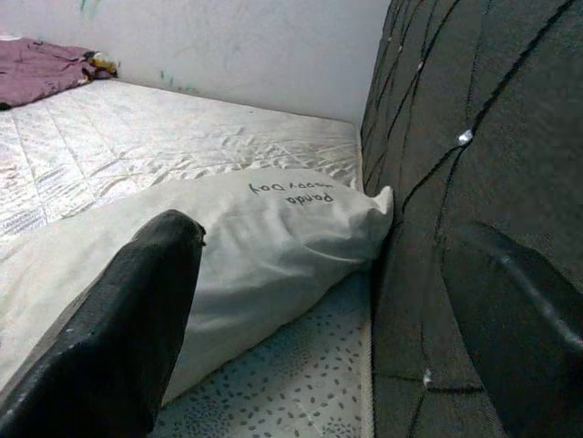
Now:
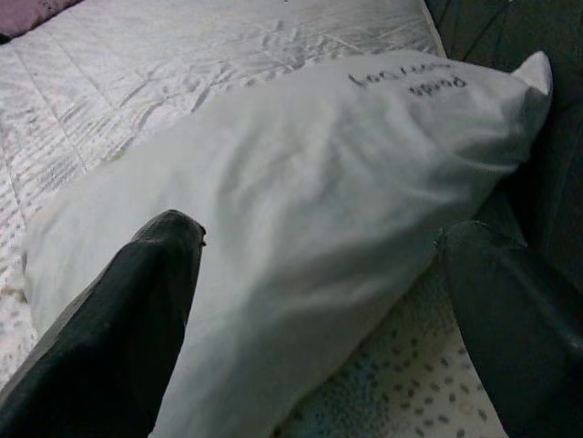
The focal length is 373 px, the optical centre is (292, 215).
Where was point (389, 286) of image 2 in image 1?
[236, 326]
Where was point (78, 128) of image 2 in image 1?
[50, 188]
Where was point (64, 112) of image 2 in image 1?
[41, 174]
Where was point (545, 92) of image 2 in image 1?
[384, 213]
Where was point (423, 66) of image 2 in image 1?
[308, 183]
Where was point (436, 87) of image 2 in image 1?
[310, 199]
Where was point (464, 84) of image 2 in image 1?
[331, 200]
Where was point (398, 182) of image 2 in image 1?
[256, 257]
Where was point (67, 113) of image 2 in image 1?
[44, 175]
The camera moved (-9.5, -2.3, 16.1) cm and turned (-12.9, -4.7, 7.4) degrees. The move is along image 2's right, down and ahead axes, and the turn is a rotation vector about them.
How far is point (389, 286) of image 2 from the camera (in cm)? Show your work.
Match in image 1: (236, 326)
Lens distortion: small
Without the rotation = (236, 326) rotated by (12.9, 4.7, -7.4) degrees = (277, 243)
Shift in x = 277 - 389 = -112 px
Pixels from centre = 277 - 292 = -15 px
Depth = (focal length * move right - pixels from centre * move ahead) / shift = (373 * (-9.5) - (-15) * 16.1) / (-112) = (-3543.5 - (-241.5)) / (-112) = -3302 / (-112) = 29.5 cm
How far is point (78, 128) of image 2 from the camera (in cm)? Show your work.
Match in image 1: (50, 188)
Lens distortion: small
Without the rotation = (50, 188) rotated by (12.9, 4.7, -7.4) degrees = (78, 134)
Shift in y = 134 - 128 = 6 px, too small to triangulate
Estimated depth: about 67.2 cm
